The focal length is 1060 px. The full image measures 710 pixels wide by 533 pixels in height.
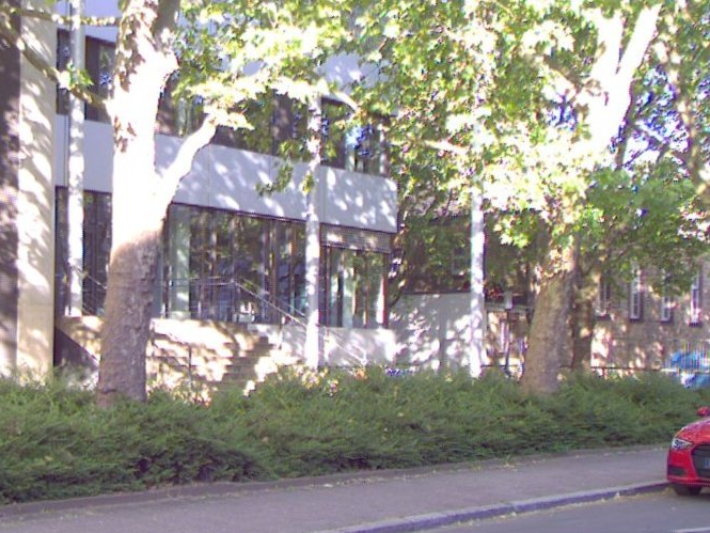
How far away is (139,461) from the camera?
10911 millimetres

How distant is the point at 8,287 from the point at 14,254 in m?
0.60

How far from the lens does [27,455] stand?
380 inches

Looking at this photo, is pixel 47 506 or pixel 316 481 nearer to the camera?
pixel 47 506

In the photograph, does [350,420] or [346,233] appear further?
[346,233]

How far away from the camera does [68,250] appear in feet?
68.4

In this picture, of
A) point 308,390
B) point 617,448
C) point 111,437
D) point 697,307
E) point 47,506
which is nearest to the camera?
point 47,506

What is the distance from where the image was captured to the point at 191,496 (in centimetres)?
1063

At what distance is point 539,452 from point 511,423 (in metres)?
0.62

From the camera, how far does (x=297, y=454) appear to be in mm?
12541

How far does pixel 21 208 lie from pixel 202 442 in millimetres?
9164

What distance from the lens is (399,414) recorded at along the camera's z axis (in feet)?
48.6

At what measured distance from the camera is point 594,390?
1883cm

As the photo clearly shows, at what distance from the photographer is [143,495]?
1032cm

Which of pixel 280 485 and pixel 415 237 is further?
pixel 415 237

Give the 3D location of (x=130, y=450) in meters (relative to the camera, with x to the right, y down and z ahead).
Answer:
(-2.23, 1.76, 10.37)

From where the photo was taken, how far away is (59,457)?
32.0 ft

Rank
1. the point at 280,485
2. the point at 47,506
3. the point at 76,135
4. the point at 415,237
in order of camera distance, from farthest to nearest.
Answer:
the point at 415,237
the point at 76,135
the point at 280,485
the point at 47,506

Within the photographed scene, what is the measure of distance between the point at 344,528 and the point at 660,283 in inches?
1725

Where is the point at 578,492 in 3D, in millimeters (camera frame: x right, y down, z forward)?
(2550, 2580, 13177)

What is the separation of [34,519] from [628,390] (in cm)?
1494

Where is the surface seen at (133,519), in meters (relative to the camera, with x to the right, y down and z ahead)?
(-1.95, 2.18, 9.21)

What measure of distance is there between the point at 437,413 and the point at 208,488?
204 inches
